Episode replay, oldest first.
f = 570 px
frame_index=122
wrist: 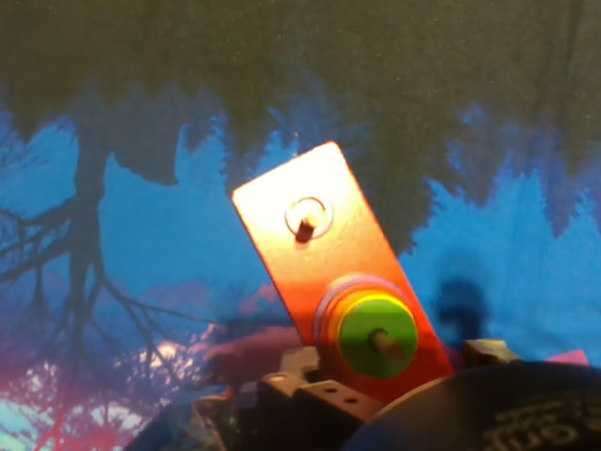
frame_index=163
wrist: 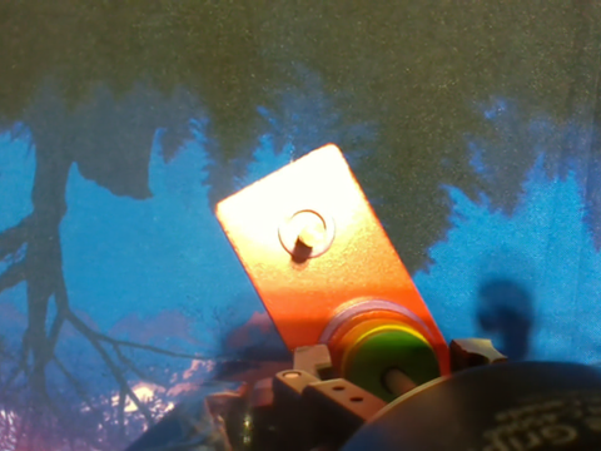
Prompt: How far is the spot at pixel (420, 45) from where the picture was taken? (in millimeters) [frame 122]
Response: 297mm

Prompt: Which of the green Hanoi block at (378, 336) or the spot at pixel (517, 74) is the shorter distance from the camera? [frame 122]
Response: the green Hanoi block at (378, 336)

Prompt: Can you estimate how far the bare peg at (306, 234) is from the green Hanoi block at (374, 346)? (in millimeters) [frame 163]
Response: 57mm

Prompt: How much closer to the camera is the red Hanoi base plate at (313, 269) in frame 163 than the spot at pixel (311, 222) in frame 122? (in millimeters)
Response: 38mm

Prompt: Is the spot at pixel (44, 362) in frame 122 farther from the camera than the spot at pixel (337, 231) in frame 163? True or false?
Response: true

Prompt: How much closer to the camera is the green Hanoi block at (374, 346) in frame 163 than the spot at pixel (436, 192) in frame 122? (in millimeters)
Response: 100mm

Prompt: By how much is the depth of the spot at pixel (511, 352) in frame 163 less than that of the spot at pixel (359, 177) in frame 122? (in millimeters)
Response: 43mm

